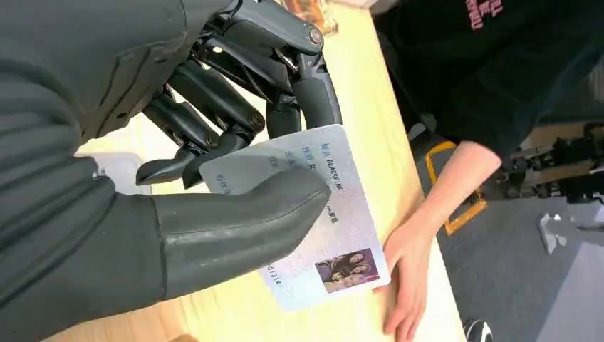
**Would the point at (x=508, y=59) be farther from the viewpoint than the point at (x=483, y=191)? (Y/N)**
N

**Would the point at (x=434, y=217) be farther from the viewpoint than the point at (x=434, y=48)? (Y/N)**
N

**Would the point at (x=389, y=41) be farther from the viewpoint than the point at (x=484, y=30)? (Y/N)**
Y

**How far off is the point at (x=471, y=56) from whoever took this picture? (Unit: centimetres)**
50.1 centimeters

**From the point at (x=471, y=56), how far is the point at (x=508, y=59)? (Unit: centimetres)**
6.9 centimeters

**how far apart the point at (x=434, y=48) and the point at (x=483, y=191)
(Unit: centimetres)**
180.8 centimeters

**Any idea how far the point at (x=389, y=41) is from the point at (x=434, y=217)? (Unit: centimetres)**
38.4 centimeters

